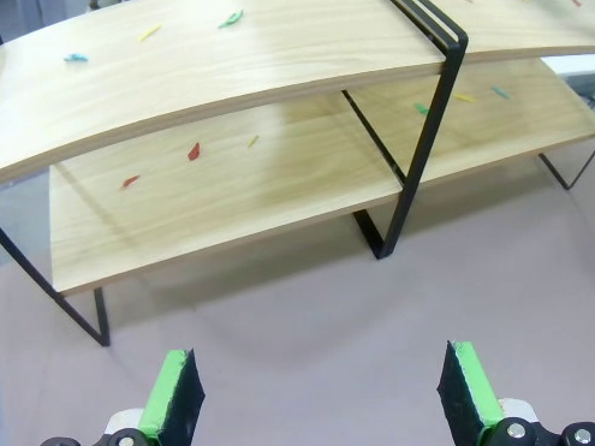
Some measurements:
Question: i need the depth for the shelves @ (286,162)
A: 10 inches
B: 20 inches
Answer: B

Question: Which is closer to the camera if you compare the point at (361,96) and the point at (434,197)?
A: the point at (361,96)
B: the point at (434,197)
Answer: A

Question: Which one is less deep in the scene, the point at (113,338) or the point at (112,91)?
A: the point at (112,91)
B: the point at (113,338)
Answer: A

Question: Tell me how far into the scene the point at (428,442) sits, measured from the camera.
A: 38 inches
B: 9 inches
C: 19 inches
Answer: C

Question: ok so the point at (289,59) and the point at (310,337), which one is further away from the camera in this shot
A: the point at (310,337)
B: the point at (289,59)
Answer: A

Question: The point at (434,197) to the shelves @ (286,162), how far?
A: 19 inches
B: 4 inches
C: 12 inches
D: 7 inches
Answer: C

